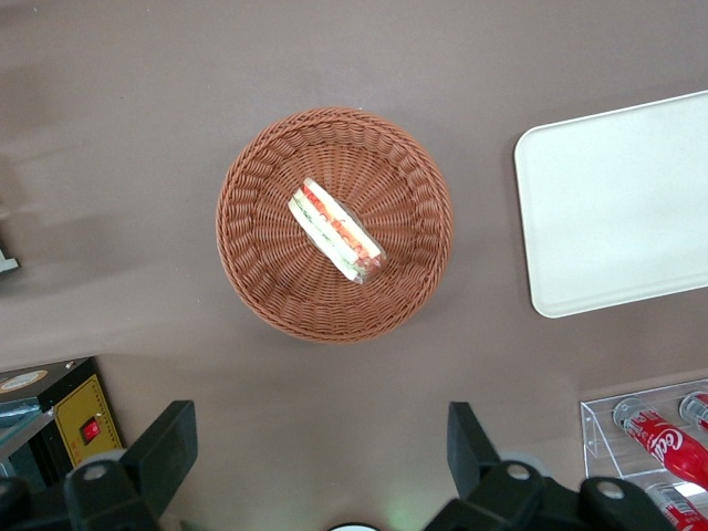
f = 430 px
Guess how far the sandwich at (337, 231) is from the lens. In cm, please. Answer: 49.4 centimeters
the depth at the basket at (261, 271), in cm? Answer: 58.0 centimeters
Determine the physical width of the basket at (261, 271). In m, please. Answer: 0.293 meters
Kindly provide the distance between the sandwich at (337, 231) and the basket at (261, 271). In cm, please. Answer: 14.5 centimeters
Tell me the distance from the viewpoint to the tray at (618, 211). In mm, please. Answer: 587 millimeters
